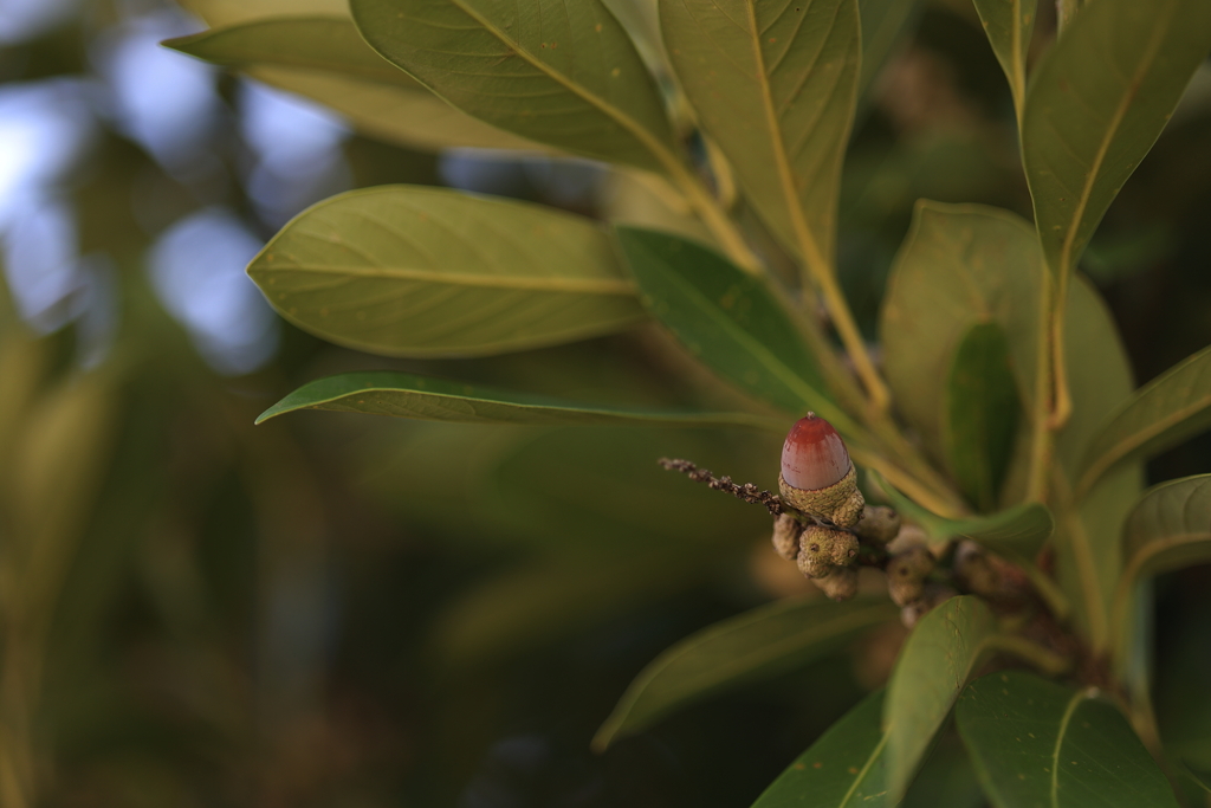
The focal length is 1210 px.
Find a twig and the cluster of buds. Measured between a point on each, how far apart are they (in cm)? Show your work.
Twig: pixel (725, 485), depth ≈ 21.5 cm
Cluster of buds: pixel (849, 525), depth ≈ 21.7 cm
Difference across the image ≈ 2.4 cm
Depth difference = 21.7 - 21.5 = 0.2 cm
Distance = sqrt(difference across the image^2 + depth difference^2) = sqrt(2.4^2 + 0.2^2) = 2.4 cm
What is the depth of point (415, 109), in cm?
30.7
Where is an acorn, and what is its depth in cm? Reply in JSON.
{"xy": [820, 472], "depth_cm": 20.9}
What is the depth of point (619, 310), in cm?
29.3
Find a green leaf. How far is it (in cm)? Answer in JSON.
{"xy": [478, 404], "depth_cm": 22.6}
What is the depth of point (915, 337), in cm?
27.8
